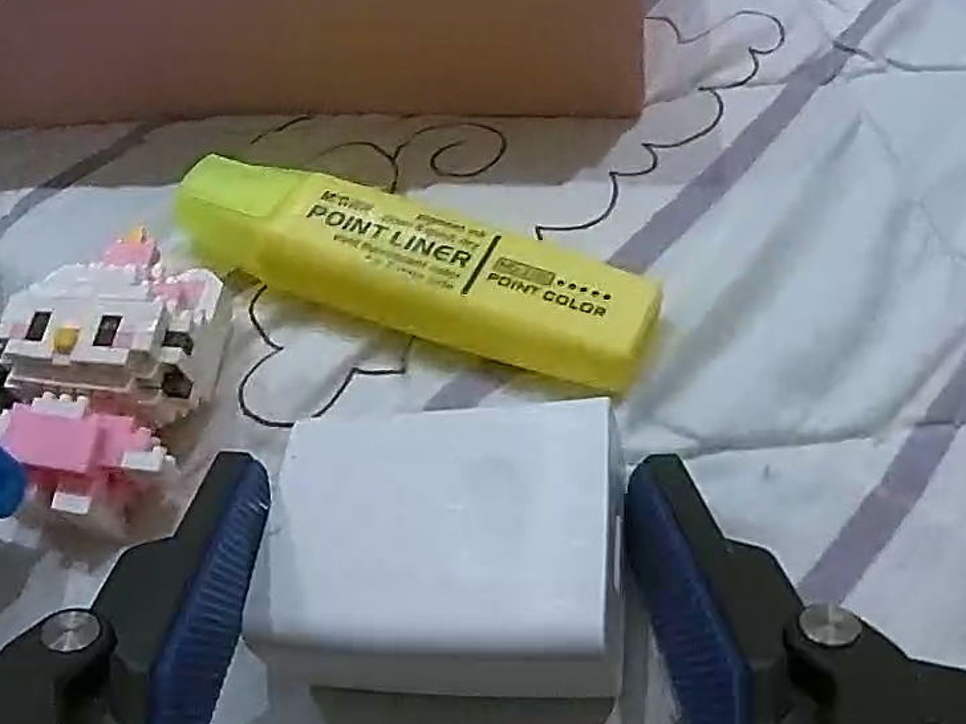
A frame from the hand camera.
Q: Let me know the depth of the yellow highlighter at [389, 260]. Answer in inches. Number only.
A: 5.8
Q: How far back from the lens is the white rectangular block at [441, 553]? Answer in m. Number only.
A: 0.102
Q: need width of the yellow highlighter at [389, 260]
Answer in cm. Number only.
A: 2.4
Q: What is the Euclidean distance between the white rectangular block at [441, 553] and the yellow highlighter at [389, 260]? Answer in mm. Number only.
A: 60
